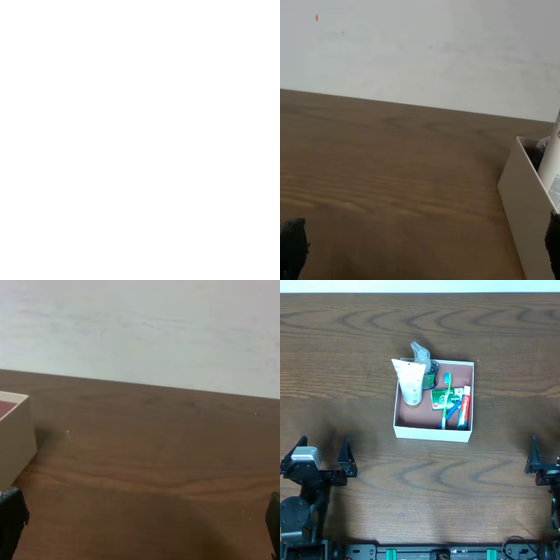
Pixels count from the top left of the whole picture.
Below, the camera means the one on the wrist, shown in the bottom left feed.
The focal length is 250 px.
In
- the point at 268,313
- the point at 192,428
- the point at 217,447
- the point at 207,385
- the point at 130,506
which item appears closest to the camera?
the point at 130,506

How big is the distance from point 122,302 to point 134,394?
0.195 m

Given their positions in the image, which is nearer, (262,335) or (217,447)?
(217,447)

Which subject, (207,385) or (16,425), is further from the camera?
(207,385)

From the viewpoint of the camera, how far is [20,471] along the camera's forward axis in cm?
32.7

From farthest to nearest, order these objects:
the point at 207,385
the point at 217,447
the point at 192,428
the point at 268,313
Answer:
the point at 207,385 → the point at 268,313 → the point at 192,428 → the point at 217,447

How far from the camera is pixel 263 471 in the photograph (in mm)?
379

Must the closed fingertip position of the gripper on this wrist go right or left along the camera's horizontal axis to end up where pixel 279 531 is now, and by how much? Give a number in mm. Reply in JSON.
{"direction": "right", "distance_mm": 47}

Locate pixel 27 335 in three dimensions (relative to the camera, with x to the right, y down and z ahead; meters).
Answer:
(-0.259, -0.195, 0.580)

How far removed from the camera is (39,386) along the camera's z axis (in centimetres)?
55.8

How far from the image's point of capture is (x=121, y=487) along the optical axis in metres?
0.327

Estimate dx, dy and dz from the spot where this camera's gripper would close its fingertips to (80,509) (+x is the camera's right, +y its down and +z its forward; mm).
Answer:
(-69, 69, 196)

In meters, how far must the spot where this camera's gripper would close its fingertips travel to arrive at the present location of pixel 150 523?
0.207

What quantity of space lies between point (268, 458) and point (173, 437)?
156mm

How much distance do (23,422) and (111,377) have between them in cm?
32.8

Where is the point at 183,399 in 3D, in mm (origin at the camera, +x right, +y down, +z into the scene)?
(97, -46, 566)

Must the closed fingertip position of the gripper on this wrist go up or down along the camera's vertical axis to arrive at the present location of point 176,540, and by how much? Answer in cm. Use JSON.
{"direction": "down", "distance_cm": 9.5}

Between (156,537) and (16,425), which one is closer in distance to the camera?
(156,537)

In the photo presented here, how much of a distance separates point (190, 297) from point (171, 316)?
0.173 feet

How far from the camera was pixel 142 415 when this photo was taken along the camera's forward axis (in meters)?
0.488

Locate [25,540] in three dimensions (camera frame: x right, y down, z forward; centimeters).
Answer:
(-11.5, 12.1, 25.4)

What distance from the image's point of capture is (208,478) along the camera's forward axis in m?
0.354

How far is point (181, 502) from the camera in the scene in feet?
1.025

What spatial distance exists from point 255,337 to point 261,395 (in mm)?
147

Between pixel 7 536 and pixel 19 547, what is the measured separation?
0.197 m

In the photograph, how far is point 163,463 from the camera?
373 millimetres

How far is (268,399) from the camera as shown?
1.996 ft
